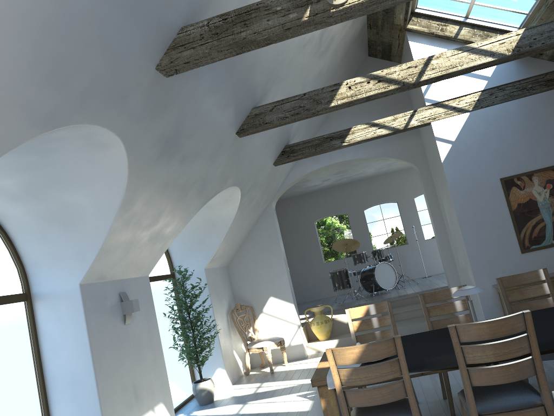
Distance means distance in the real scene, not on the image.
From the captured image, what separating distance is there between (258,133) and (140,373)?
3.03 metres

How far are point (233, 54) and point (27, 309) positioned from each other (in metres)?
2.91

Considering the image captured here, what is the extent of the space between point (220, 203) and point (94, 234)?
9.25 ft

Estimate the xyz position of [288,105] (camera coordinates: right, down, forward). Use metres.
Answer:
(0.12, -1.10, 5.19)

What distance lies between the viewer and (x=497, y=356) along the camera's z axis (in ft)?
9.08

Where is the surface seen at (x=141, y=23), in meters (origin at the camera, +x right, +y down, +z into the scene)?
(-0.84, -1.14, 2.97)

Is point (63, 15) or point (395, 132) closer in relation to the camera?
point (63, 15)

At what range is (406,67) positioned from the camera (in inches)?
196

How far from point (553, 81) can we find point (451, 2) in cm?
176

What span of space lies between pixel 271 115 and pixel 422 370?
3074 mm

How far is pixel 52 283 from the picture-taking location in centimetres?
431

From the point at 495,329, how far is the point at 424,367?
25.8 inches

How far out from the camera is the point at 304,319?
950cm

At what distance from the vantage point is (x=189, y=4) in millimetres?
3263

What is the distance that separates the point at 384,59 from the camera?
27.1ft

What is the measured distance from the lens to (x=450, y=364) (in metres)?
3.20

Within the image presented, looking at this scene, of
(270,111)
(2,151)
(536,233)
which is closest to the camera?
(2,151)

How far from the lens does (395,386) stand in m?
2.90

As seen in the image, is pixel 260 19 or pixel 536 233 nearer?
pixel 260 19

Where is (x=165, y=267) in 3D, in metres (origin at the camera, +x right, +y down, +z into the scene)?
(-1.69, 0.90, 7.27)

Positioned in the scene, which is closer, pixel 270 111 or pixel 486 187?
pixel 270 111

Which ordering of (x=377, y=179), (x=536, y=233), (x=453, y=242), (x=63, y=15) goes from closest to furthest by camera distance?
1. (x=63, y=15)
2. (x=536, y=233)
3. (x=453, y=242)
4. (x=377, y=179)

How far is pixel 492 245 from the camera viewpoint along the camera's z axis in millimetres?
6500
